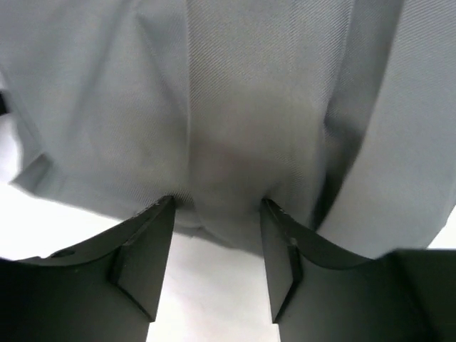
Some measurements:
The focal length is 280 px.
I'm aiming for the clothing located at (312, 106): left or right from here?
Hmm, right.
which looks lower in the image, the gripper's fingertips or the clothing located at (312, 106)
In the image, the gripper's fingertips appear lower than the clothing located at (312, 106).
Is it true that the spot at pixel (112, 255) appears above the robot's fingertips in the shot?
No.
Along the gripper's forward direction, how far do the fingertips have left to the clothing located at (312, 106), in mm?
17 mm or so.
